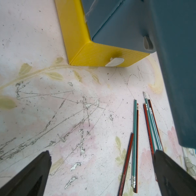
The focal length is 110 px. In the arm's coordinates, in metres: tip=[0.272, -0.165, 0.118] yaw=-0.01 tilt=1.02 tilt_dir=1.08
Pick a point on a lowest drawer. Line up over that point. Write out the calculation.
Lowest drawer: at (83, 50)
Where the gripper would land: (63, 151)
Offset right in the image ≈ -0.007 m (measured parallel to the ground, though from here the point appears right of the landing spot)
Offset up in the image ≈ 0.135 m
Image right, in the arm's axes = (cos(yaw), sin(yaw)) = (cos(-0.01), sin(-0.01)) = (1.000, -0.010)
Image up, in the arm's axes = (-sin(yaw), cos(yaw)) = (0.010, 1.000)
Move = offset right × image right + offset up × image up = -0.007 × (1.000, -0.010) + 0.135 × (0.010, 1.000) = (-0.006, 0.135) m
New position = tip + move = (0.272, -0.165) + (-0.006, 0.135) = (0.266, -0.030) m
Distance to move = √((-0.006)² + 0.135²) = 0.135 m
Already lined up (within 0.02 m)? 0.135 ≥ 0.02, so no
